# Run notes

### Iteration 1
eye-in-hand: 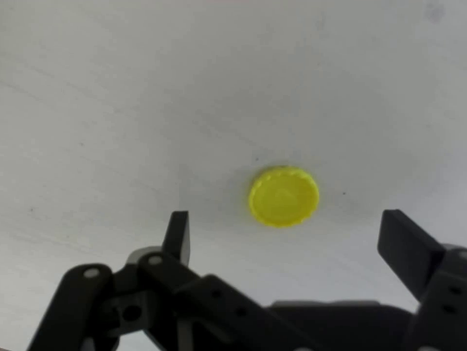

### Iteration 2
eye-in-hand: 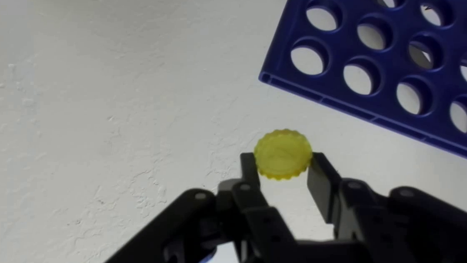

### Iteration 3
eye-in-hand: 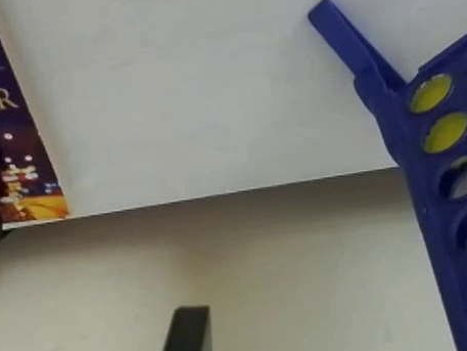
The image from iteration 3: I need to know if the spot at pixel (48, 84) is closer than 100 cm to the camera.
Yep
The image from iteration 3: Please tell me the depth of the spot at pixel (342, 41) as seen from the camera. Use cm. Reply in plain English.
The spot at pixel (342, 41) has a depth from the camera of 40.9 cm.
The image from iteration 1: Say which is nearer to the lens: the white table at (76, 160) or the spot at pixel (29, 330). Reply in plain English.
Checking the white table at (76, 160) against the spot at pixel (29, 330), the one with less depth is the white table at (76, 160).
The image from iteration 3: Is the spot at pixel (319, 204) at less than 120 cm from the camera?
Yep
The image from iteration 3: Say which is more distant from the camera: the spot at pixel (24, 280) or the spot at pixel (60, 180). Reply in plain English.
Of the two, the spot at pixel (24, 280) and the spot at pixel (60, 180), the farther is the spot at pixel (24, 280).
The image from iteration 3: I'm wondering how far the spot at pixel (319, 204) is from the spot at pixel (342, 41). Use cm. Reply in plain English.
distance from the spot at pixel (342, 41) to the spot at pixel (319, 204) is roughly 16.9 cm
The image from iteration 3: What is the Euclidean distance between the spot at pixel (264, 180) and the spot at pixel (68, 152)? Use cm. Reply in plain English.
The real-world distance between the spot at pixel (264, 180) and the spot at pixel (68, 152) is approximately 12.2 cm.
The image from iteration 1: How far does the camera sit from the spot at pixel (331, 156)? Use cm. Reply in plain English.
The depth at the spot at pixel (331, 156) is 15.6 cm.
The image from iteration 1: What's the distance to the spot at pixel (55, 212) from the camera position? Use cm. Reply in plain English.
The spot at pixel (55, 212) is at a depth of 16.5 cm.
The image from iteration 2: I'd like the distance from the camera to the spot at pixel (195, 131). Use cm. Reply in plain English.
The distance between the camera and the spot at pixel (195, 131) comes out to 32.8 cm.
